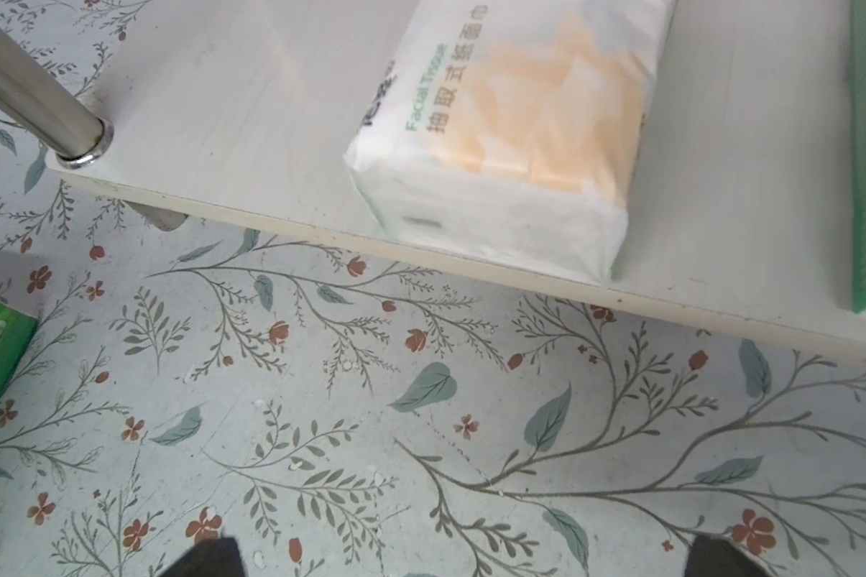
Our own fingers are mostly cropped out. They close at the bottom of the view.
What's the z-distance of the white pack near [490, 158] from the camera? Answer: 13.6 cm
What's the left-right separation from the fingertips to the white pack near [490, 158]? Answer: Right 0.7 cm
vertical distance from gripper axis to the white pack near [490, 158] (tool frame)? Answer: Up 5.9 cm
